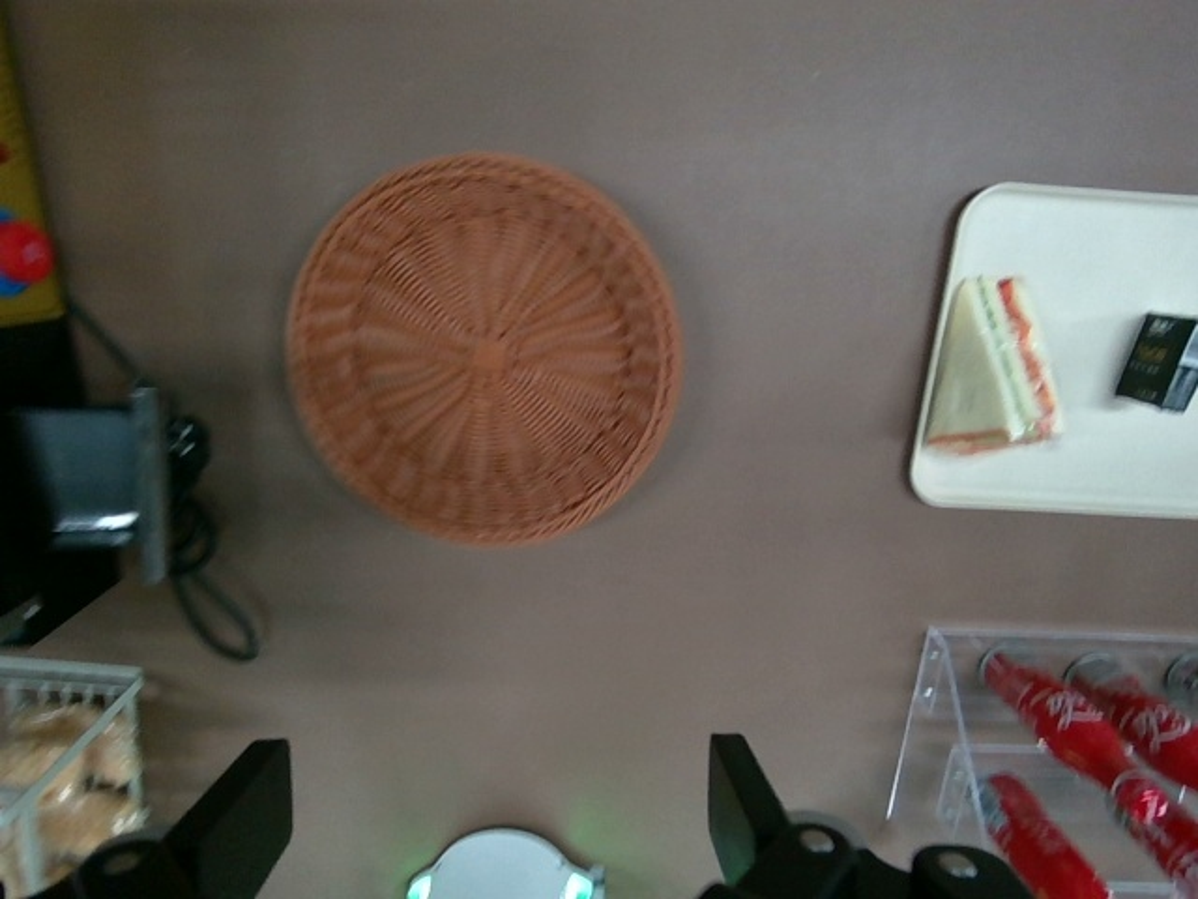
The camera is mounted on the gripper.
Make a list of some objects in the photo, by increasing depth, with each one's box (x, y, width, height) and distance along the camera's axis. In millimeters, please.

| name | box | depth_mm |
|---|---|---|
| sandwich | [925, 277, 136, 178] | 545 |
| red soda bottle | [979, 774, 133, 125] | 566 |
| red soda bottle | [981, 650, 151, 138] | 584 |
| round wicker basket | [288, 154, 393, 391] | 586 |
| white rectangular tray | [910, 184, 288, 333] | 589 |
| red soda bottle | [1065, 654, 133, 134] | 593 |
| packaged bread | [9, 702, 131, 85] | 654 |
| packaged bread | [39, 790, 107, 70] | 655 |
| clear plastic bin | [885, 627, 313, 272] | 716 |

